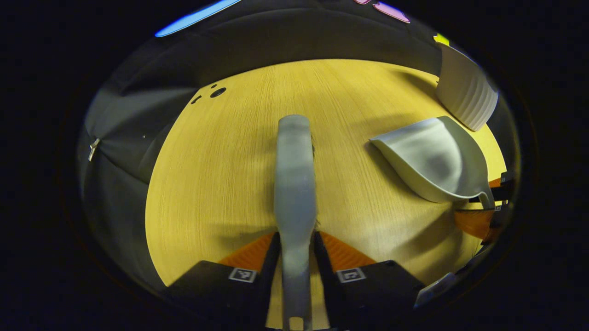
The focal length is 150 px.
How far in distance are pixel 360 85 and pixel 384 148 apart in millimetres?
203

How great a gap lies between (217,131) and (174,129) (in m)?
0.208

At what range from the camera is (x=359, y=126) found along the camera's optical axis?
207 millimetres

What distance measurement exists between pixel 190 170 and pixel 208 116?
163mm

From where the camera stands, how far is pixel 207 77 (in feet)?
1.214

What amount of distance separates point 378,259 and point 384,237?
0.031 m

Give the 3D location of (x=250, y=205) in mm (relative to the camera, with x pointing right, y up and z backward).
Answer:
(-54, -54, -172)

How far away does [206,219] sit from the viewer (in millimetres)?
171

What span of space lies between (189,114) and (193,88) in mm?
218

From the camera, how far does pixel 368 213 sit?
15.0 centimetres

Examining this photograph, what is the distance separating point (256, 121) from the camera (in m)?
0.244

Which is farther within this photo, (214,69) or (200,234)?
(214,69)

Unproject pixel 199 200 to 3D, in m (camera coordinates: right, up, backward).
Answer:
(-0.146, -0.058, -0.187)

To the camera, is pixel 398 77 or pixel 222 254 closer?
pixel 222 254

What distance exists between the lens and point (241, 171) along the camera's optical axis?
0.650 feet

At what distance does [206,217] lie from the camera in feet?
0.566

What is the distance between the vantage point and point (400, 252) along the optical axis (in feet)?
0.374

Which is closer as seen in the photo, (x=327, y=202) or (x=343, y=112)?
(x=327, y=202)

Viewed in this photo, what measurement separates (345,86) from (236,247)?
383mm

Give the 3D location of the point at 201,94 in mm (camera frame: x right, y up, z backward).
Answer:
(-333, 299, -386)

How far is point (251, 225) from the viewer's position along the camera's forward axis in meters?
0.160

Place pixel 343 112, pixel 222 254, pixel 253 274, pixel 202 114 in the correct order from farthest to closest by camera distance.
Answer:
pixel 202 114 → pixel 343 112 → pixel 222 254 → pixel 253 274

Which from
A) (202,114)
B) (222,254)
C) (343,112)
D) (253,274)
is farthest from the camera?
(202,114)
